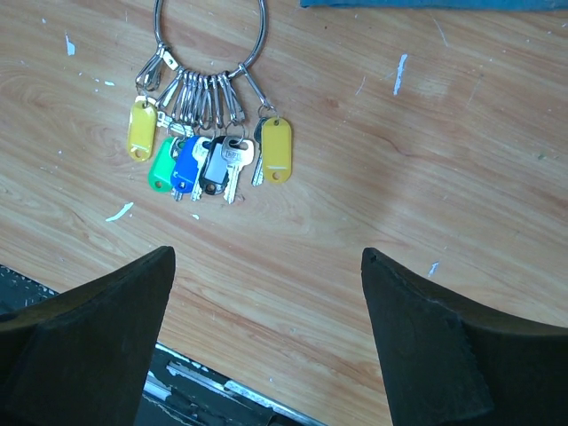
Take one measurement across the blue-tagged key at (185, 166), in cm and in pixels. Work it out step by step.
Physical size ≈ 5.7 cm
Endpoints: (177, 201), (194, 135)
Size in the image = √((194 − 177)² + (201 − 135)²) = 68 px
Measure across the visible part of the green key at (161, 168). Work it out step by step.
Physical size ≈ 4.4 cm
Endpoints: (158, 191), (166, 139)
Size in the image = √((166 − 158)² + (191 − 139)²) = 53 px
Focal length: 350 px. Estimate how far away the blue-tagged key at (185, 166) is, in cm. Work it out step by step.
Distance = focal length × physical size ÷ size in the image = 350 × 5.7 ÷ 68 = 29.3 cm
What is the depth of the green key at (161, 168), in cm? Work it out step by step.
Distance = focal length × physical size ÷ size in the image = 350 × 4.4 ÷ 53 = 29.1 cm
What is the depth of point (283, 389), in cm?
31.5
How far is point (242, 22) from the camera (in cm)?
24.1
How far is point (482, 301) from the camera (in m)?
0.259
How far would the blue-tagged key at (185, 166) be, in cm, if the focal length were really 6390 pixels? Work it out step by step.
Distance = focal length × physical size ÷ size in the image = 6390 × 5.7 ÷ 68 = 535.6 cm
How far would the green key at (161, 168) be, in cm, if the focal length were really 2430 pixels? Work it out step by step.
Distance = focal length × physical size ÷ size in the image = 2430 × 4.4 ÷ 53 = 201.7 cm
